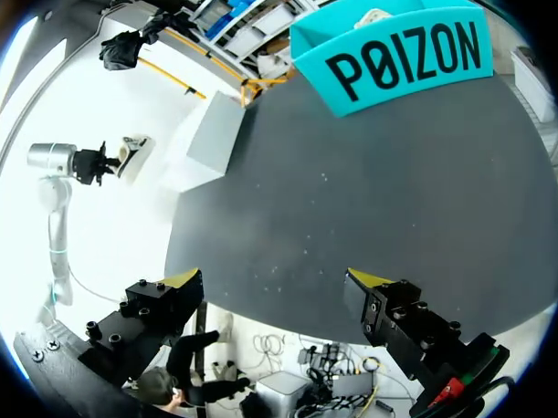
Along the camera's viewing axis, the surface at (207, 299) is 438 millimetres out.
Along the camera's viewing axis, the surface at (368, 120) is 300 millimetres out.
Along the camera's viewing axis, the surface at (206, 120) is 527 millimetres out.
